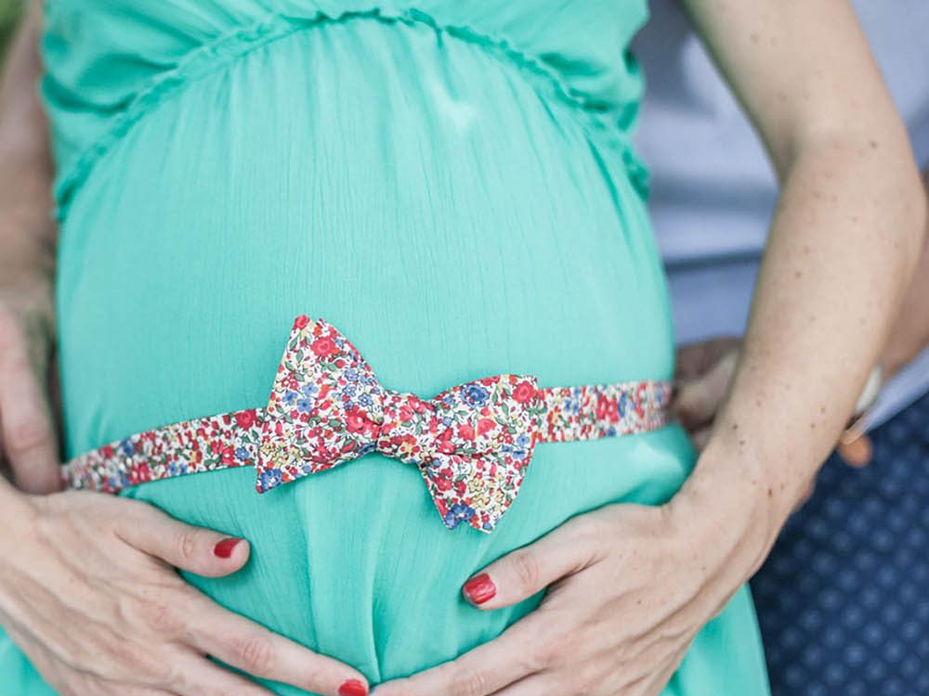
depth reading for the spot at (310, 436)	91 centimeters
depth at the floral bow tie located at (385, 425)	91 centimeters
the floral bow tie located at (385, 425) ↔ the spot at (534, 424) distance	8 centimeters
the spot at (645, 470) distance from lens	100 centimeters
